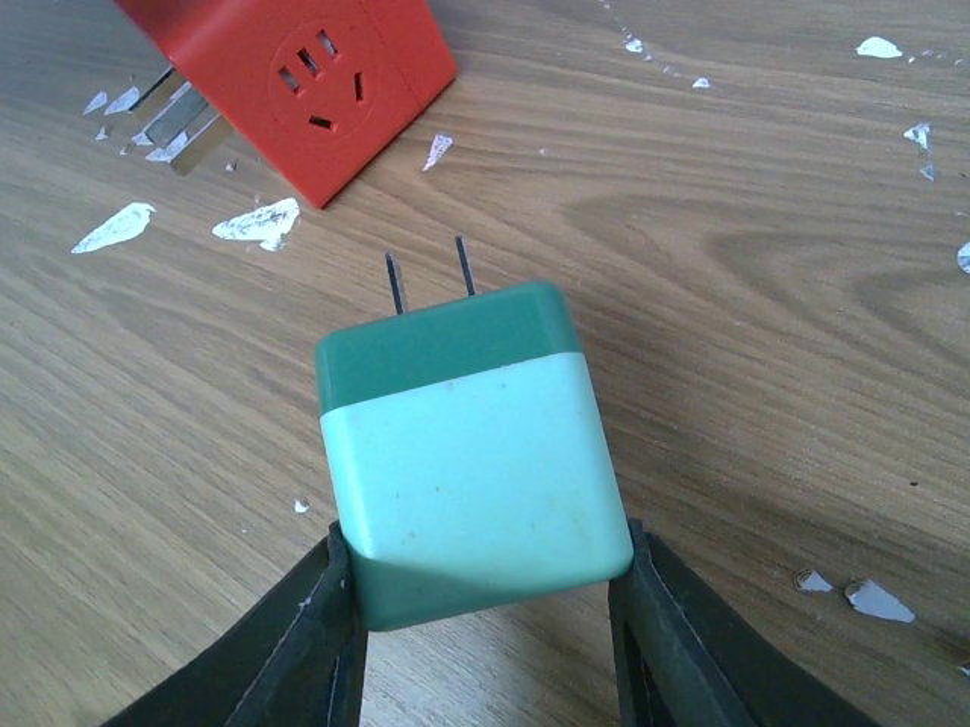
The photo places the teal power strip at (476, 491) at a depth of 0.081 metres.
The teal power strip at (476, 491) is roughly 0.039 metres across.
